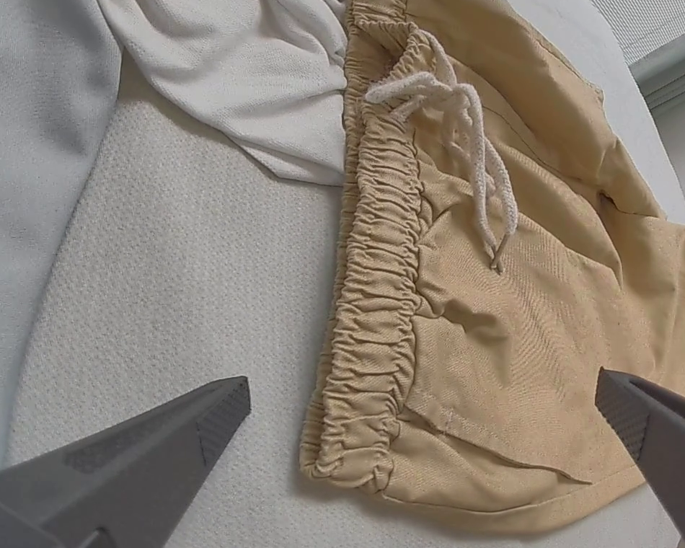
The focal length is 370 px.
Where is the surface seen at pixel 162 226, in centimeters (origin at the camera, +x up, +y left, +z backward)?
(1.2, 5.4, -10.8)

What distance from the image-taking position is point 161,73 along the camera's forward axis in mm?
105

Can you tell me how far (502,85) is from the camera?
0.602 feet

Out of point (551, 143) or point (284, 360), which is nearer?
point (284, 360)

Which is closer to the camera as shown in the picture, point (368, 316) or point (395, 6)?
point (368, 316)

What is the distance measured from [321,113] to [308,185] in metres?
0.030

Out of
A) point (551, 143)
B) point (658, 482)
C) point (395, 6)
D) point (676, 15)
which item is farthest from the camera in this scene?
point (676, 15)

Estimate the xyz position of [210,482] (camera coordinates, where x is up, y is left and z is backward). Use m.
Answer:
(-0.058, 0.037, -0.098)

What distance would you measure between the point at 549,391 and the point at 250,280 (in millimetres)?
169

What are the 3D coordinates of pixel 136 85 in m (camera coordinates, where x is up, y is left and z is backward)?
(0.058, 0.070, -0.107)

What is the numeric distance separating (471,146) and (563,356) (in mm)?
145

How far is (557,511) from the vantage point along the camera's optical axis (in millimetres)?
156

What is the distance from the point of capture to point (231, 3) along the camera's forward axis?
11.5 centimetres

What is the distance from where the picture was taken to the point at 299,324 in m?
0.126

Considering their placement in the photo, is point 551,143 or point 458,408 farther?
point 551,143

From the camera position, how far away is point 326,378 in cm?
11.2

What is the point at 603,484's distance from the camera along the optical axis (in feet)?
0.608

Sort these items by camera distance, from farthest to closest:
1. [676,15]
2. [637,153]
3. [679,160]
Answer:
1. [679,160]
2. [676,15]
3. [637,153]

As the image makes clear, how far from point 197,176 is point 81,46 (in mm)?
54

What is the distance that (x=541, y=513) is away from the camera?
0.486 feet

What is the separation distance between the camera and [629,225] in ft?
0.898

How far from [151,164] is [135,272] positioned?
0.033 m

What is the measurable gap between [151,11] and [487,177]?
157 millimetres
